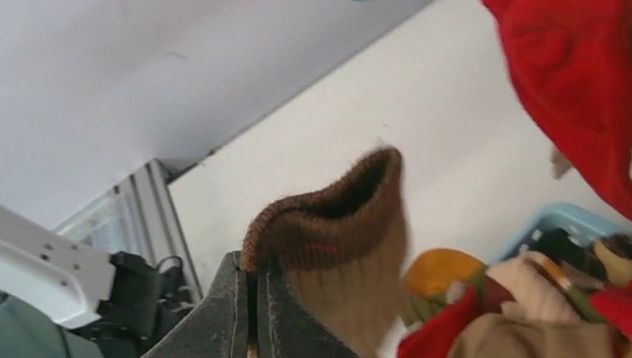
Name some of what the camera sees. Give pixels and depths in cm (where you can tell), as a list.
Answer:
- tan sock [340, 240]: 15.0 cm
- hanging red sock [571, 48]

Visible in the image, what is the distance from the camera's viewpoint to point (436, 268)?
0.43 m

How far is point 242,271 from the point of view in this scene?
0.407ft

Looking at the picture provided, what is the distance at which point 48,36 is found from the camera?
2.080ft

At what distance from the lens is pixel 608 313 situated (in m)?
0.31

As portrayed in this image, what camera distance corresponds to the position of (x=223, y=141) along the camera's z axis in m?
0.83

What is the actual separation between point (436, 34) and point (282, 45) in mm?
204

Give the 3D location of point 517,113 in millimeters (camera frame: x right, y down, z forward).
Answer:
(202, -66, 586)

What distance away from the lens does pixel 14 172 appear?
0.73 meters

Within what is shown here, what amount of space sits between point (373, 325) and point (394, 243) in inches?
1.04

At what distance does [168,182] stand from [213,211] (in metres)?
0.12

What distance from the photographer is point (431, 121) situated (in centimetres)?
62.7

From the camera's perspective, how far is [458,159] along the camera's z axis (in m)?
0.58

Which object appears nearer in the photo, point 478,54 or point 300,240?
point 300,240

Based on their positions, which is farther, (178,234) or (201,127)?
(201,127)

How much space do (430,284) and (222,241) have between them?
0.990 ft

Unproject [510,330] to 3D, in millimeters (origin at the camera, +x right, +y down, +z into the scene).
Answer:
(117, 92, 344)

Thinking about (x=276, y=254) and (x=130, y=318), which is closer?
(x=276, y=254)
